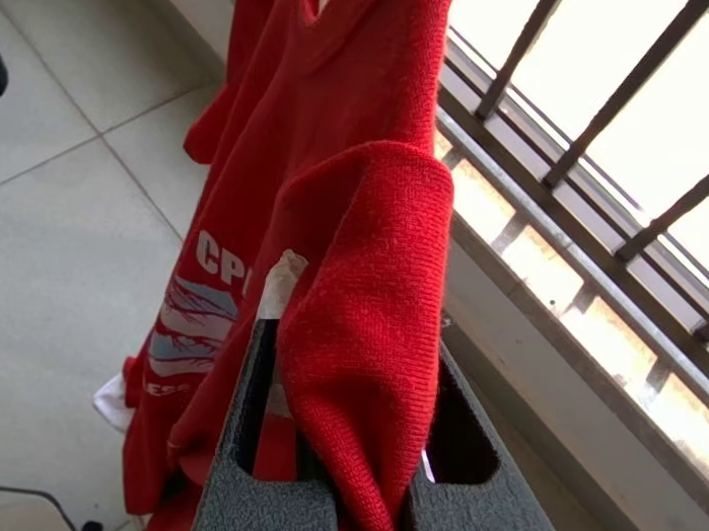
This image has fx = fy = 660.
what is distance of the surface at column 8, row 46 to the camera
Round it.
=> 120 centimetres
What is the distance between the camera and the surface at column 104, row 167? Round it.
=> 110 centimetres
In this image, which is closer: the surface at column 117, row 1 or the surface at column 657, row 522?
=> the surface at column 657, row 522
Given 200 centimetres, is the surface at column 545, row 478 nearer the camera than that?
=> yep
